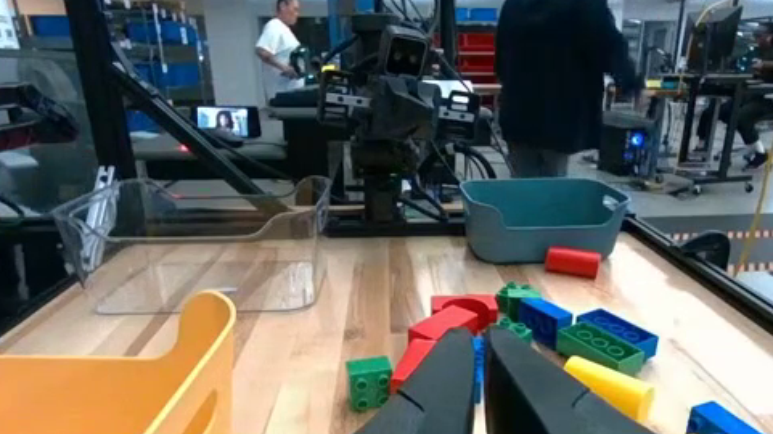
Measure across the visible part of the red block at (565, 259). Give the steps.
True size ≈ 6.1 cm
Opposite edges: (546, 256), (598, 266)
Size in pixels = √((598 − 546)² + (266 − 256)²) = 53 px
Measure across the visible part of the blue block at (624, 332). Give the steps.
True size ≈ 6.8 cm
Opposite edges: (587, 312), (656, 350)
Size in pixels = √((656 − 587)² + (350 − 312)²) = 79 px
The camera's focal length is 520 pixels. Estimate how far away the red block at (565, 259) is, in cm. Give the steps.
Distance from the camera = focal length × true size ÷ size in pixels = 520 × 6.1 ÷ 53 = 59.8 cm
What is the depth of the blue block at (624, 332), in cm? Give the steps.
Distance from the camera = focal length × true size ÷ size in pixels = 520 × 6.8 ÷ 79 = 44.8 cm
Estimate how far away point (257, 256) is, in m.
0.515
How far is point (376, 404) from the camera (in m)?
0.382
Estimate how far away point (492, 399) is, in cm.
8.9
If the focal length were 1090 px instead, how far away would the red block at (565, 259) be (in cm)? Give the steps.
Distance from the camera = focal length × true size ÷ size in pixels = 1090 × 6.1 ÷ 53 = 125.5 cm
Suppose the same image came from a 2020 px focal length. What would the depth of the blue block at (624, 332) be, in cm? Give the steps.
Distance from the camera = focal length × true size ÷ size in pixels = 2020 × 6.8 ÷ 79 = 173.9 cm
